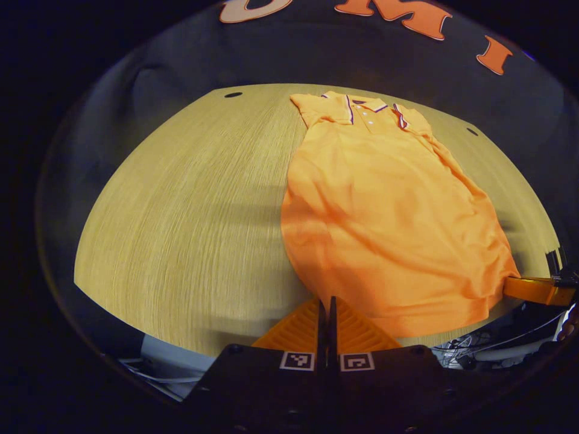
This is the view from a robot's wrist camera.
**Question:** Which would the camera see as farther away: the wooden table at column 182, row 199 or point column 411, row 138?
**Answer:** point column 411, row 138

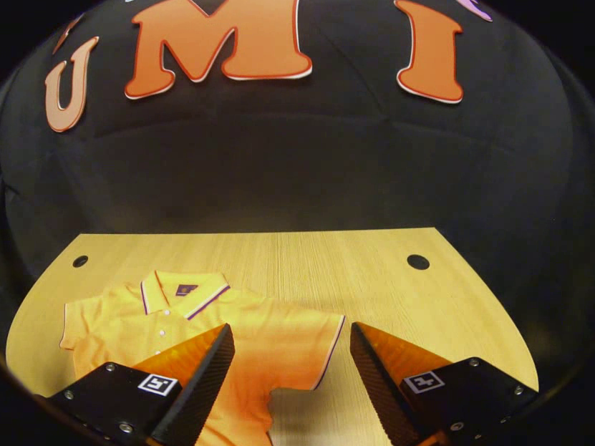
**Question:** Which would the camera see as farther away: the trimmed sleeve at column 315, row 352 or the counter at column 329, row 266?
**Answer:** the counter

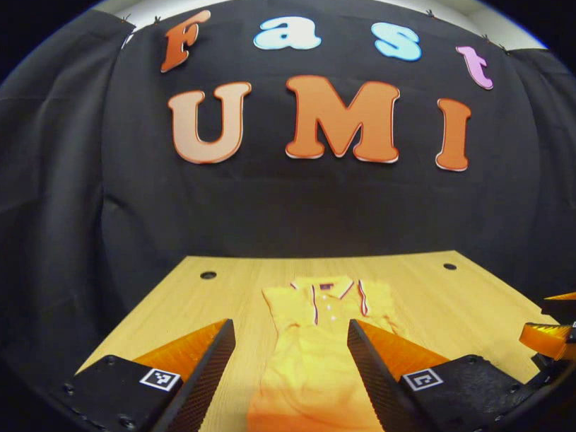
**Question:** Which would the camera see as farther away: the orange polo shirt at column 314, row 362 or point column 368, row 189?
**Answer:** point column 368, row 189

